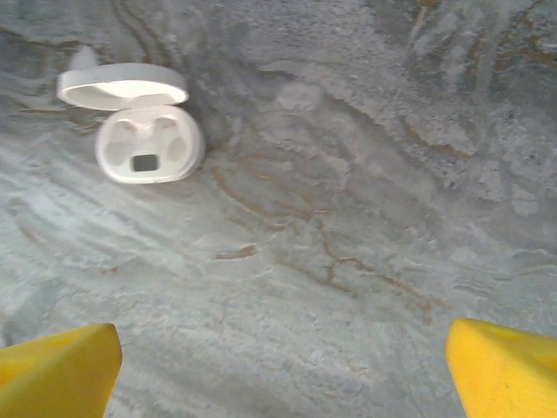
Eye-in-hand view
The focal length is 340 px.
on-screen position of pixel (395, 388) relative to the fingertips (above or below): below
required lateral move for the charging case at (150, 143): left
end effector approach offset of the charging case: 108 millimeters
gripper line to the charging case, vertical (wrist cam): 27 millimeters up
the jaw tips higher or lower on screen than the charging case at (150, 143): lower
